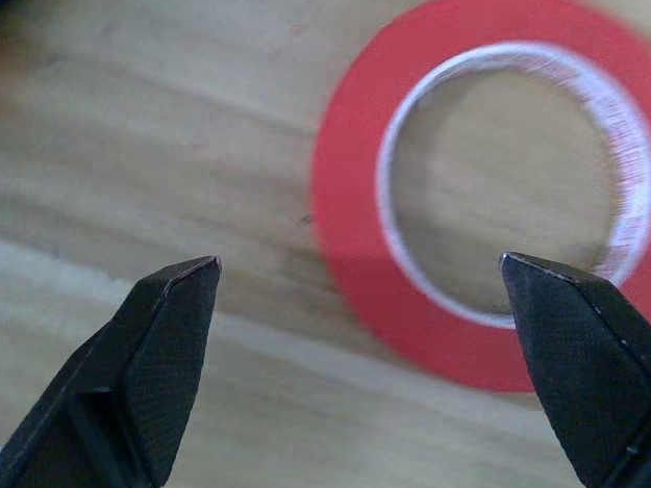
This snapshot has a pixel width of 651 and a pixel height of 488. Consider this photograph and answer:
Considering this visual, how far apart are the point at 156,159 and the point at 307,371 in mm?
81

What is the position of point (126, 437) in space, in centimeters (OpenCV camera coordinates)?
(-3.0, 2.9, 6.0)

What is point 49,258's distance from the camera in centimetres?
12.1

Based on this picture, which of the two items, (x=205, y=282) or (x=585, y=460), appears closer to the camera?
(x=585, y=460)

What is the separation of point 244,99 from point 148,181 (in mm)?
39

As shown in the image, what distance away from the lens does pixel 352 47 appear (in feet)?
0.43

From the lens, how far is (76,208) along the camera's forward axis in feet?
0.40

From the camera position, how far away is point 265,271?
0.415ft

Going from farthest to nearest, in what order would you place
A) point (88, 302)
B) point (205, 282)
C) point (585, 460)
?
point (88, 302)
point (205, 282)
point (585, 460)

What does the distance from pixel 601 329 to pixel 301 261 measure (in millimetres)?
81

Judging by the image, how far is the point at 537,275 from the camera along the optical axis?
0.287 feet

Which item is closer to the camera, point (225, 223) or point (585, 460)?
point (585, 460)

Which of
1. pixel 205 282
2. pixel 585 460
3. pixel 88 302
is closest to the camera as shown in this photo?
pixel 585 460

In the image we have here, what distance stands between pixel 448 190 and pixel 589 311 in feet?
0.22

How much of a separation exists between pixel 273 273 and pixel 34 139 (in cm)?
8.3

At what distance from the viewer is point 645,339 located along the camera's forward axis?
6.4 cm

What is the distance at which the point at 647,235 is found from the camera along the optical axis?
0.424ft

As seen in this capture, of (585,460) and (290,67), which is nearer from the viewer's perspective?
(585,460)

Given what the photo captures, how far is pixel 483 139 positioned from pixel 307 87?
2.35 inches

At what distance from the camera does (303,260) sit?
0.419 ft

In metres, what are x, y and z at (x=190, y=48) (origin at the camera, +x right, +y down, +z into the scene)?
(-0.043, -0.062, 0.127)

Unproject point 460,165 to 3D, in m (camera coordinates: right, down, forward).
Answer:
(0.044, -0.025, 0.132)

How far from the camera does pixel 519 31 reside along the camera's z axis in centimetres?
12.6
